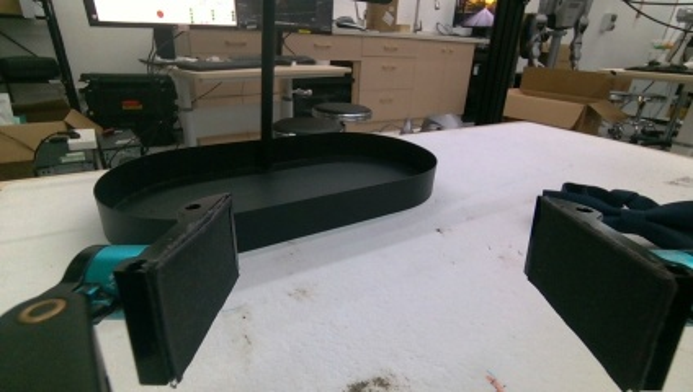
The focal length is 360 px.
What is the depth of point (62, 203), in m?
0.29
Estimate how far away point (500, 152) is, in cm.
48.8
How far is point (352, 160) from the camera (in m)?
0.42
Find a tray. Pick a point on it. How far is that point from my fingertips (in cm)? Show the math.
Where the fingertips would meet: pixel (376, 219), depth: about 11.4 cm
Tray: pixel (309, 183), depth: about 35.2 cm
Ahead = object depth - fingertip depth = 35.2 - 11.4 = 23.8 cm
Right of the fingertips: about -4.6 cm
Down from the fingertips: about -2.0 cm
Distance = sqrt(ahead^2 + right^2 + down^2) = sqrt(23.8^2 + (-4.6)^2 + (-2.0)^2) = 24.3 cm
